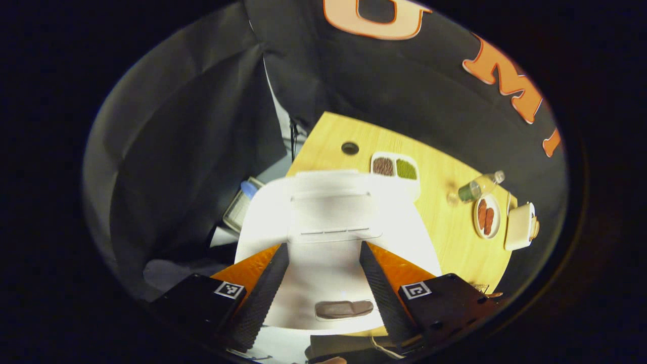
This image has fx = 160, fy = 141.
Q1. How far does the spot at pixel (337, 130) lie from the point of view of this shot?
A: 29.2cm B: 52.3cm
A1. B

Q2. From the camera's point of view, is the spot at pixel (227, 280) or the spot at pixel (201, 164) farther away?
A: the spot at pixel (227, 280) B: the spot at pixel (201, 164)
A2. B

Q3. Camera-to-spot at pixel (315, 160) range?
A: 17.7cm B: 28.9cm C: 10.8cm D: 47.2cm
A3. D

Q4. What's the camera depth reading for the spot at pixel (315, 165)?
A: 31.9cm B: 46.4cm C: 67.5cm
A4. B

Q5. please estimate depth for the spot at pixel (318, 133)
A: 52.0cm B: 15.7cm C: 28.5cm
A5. A

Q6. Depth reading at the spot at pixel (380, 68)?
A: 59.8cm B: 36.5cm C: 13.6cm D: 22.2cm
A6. B

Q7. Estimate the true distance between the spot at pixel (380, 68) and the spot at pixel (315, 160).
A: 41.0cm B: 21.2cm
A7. A

